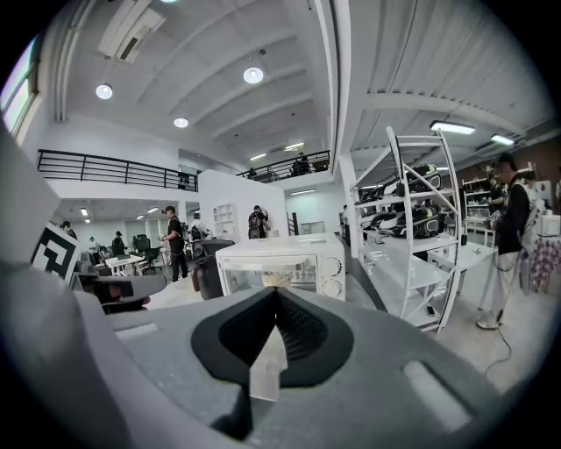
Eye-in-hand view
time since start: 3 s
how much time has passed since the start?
3 seconds have passed since the start.
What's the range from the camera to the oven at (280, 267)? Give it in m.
0.33 metres.
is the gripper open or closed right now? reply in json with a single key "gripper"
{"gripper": "open"}
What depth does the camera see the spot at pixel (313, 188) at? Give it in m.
5.43 metres.
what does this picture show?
it shows a wide fisheye view of a big white indoor workspace with a white oven-like appliance in front of the gripper, a white metal shelf on the right, an upper level with black railings, and several people around the room.
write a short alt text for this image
fisheye view from a gripper in a bright, busy workshop with people standing around.
